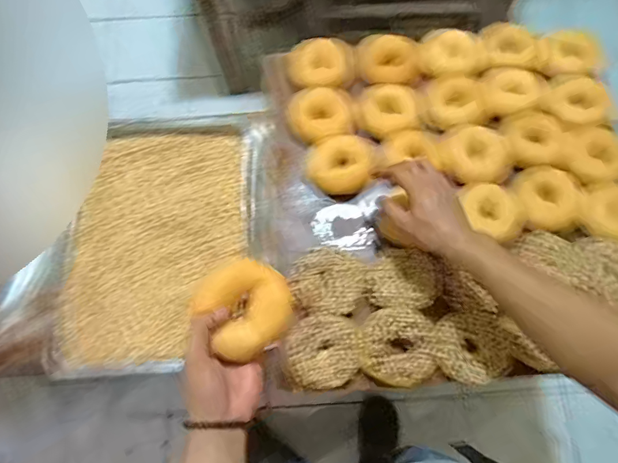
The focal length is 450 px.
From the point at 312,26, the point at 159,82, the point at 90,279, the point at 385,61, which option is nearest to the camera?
the point at 90,279

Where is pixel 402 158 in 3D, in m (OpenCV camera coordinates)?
(0.150, -0.119, 0.716)

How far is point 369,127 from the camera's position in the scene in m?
0.724

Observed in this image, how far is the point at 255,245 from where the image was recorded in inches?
26.06

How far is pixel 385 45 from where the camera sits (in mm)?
750

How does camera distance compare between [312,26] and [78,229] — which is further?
[312,26]

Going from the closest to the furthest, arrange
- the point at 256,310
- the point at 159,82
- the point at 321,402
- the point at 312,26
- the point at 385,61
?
1. the point at 256,310
2. the point at 321,402
3. the point at 385,61
4. the point at 312,26
5. the point at 159,82

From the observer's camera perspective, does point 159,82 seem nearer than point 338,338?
No

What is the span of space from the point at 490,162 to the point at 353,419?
1.438ft

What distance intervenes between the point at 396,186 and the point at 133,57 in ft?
5.523

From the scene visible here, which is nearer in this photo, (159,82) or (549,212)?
(549,212)

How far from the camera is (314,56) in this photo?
761mm

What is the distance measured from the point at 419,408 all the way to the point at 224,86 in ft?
4.725

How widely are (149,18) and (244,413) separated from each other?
191.7 cm

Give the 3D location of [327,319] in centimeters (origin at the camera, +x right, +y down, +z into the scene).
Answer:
(2.5, 12.2, 61.9)

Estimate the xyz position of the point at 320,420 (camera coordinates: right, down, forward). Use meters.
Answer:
(0.015, 0.243, 0.573)

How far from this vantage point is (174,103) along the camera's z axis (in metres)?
1.682

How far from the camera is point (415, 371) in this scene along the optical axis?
591 mm

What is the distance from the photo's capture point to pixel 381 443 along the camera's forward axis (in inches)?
22.20

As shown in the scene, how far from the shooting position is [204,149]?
72.2 cm

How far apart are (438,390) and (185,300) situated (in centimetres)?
36.9

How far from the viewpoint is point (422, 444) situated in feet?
1.845

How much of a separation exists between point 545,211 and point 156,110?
139.4 centimetres
